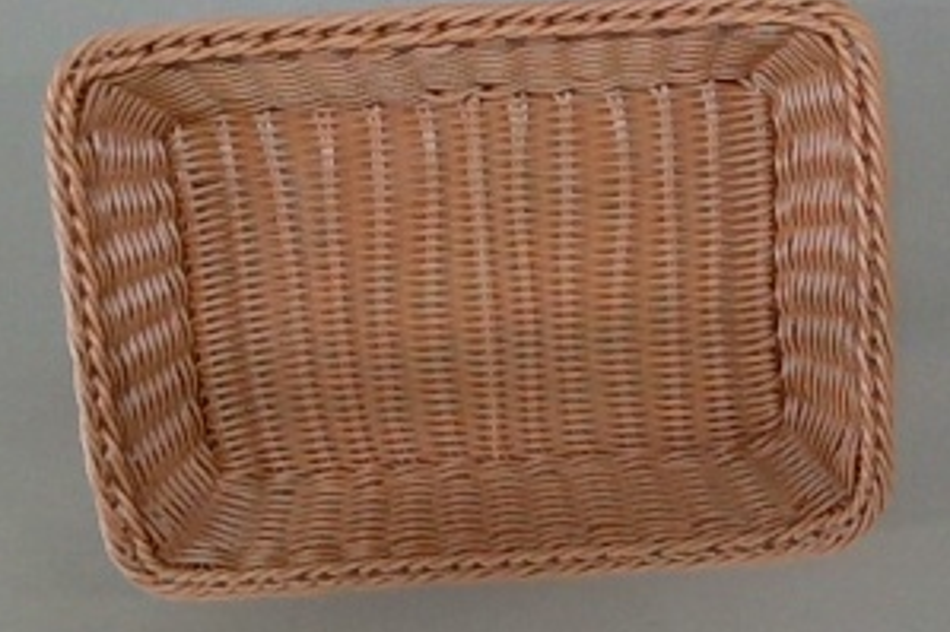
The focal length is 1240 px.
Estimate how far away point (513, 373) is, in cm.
57.9
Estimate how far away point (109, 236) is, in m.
0.52
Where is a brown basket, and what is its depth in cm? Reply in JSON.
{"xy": [449, 290], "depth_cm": 57.1}
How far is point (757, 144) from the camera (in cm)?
56.5
